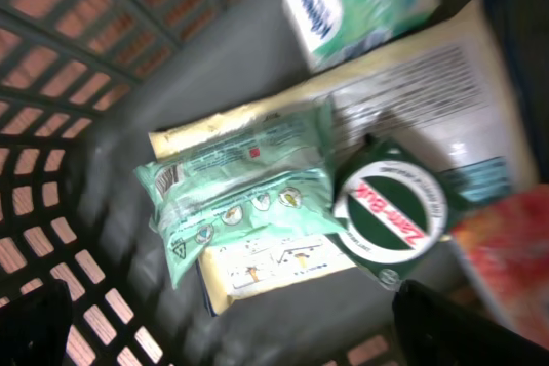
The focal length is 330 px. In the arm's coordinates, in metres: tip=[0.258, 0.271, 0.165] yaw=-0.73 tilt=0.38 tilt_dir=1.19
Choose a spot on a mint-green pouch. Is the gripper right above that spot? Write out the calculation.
Mint-green pouch: pixel (241, 190)
Where the gripper would land: (249, 229)
Offset right in the image ≈ -0.004 m
Offset up in the image ≈ 0.022 m
Image right, in the arm's axes = (cos(yaw), sin(yaw)) = (cos(-0.73), sin(-0.73)) = (0.745, -0.667)
Image up, in the arm's axes = (-sin(yaw), cos(yaw)) = (0.667, 0.745)
Move = offset right · image right + offset up · image up = -0.004 · (0.745, -0.667) + 0.022 · (0.667, 0.745) = (0.012, 0.019) m
Goal = tip + move = (0.258, 0.271) + (0.012, 0.019) = (0.270, 0.290) m
Length of the move = √(0.012² + 0.019²) = 0.022 m
Lined up (within 0.02 m)? 0.022 ≥ 0.02, so no
